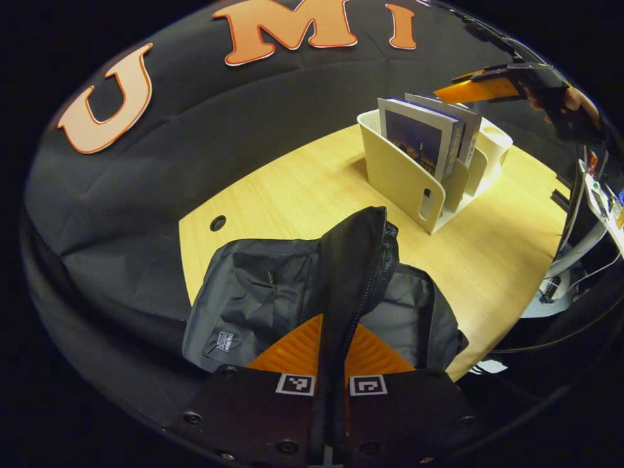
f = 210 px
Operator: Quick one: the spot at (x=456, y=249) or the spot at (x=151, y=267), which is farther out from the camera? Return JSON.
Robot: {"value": "spot at (x=151, y=267)"}
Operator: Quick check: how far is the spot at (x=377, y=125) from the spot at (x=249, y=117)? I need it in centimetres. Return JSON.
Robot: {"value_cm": 34.3}
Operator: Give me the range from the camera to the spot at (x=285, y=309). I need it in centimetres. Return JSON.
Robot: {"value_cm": 31.6}
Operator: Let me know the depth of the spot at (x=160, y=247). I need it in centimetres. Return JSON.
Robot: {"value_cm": 66.5}
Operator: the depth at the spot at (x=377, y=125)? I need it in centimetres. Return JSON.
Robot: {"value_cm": 40.2}
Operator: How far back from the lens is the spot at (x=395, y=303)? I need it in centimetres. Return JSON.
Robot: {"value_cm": 28.9}
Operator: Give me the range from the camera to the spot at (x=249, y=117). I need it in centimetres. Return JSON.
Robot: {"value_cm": 47.9}
